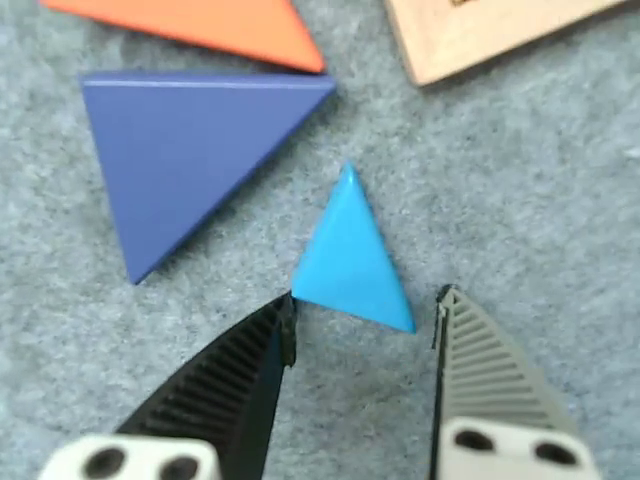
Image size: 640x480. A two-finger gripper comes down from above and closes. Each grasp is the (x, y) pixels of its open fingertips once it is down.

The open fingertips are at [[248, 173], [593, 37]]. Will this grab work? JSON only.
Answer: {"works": false, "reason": "misses"}

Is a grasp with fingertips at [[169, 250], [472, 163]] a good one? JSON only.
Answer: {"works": false, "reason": "slips"}

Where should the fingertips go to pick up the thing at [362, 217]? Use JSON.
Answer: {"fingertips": [[254, 316], [450, 203]]}

